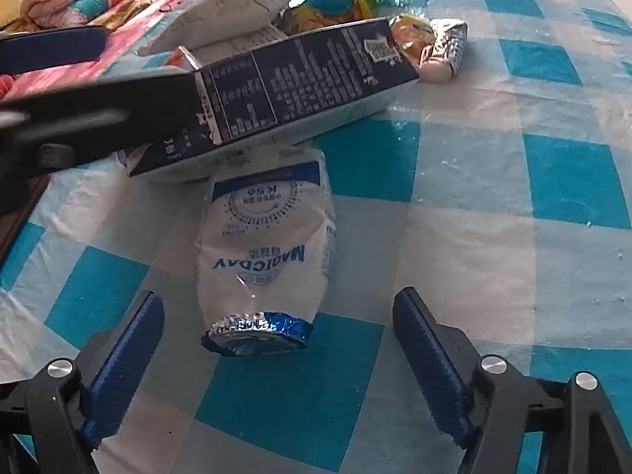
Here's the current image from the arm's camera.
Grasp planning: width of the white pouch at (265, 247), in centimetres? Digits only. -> 5.2
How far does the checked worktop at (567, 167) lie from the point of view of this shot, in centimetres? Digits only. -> 13.5
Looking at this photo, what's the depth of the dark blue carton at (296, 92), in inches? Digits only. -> 5.5
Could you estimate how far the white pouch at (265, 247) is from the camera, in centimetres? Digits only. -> 13.1
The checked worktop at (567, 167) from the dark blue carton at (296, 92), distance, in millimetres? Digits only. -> 140
